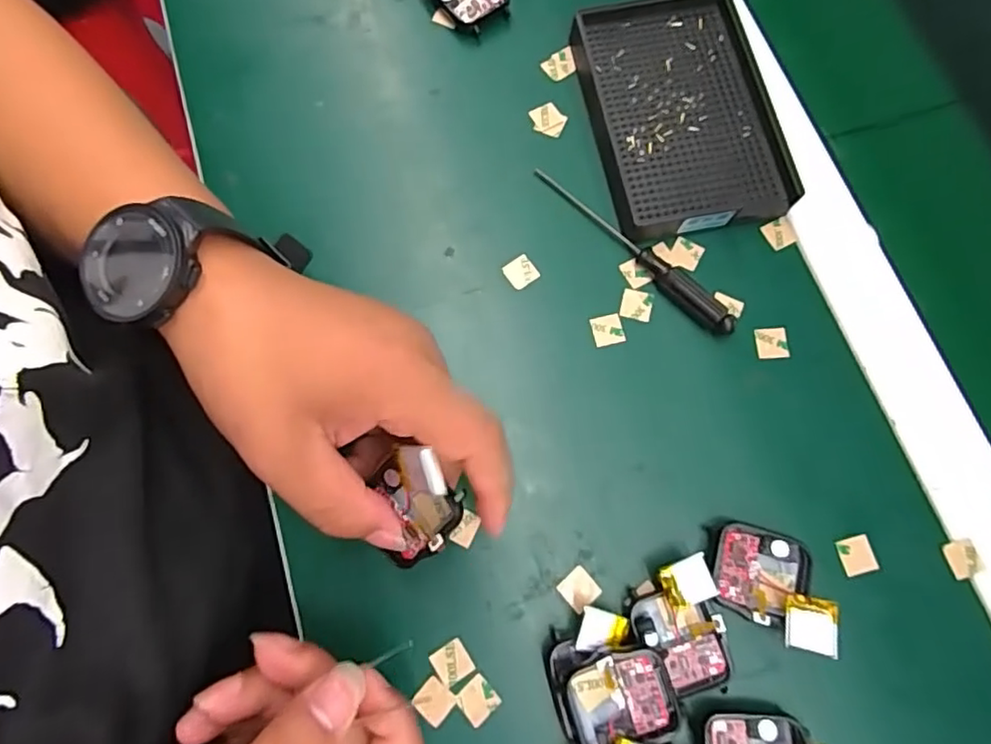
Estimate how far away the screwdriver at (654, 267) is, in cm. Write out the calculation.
Opposite edges: (538, 169), (731, 334)
Physical size across the line of sight ≈ 13.3 cm
Size in pixels = √((731 − 538)² + (334 − 169)²) = 254 px
Focal length ≈ 610 px
Distance = focal length × physical size / size in pixels = 610 × 13.3 / 254 = 31.9 cm
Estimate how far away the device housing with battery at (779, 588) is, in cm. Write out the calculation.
Opposite edges: (714, 546), (838, 623)
Physical size across the line of sight ≈ 6.5 cm
Size in pixels = √((838 − 714)² + (623 − 546)²) = 146 px
Distance = focal length × physical size / size in pixels = 610 × 6.5 / 146 = 27.2 cm
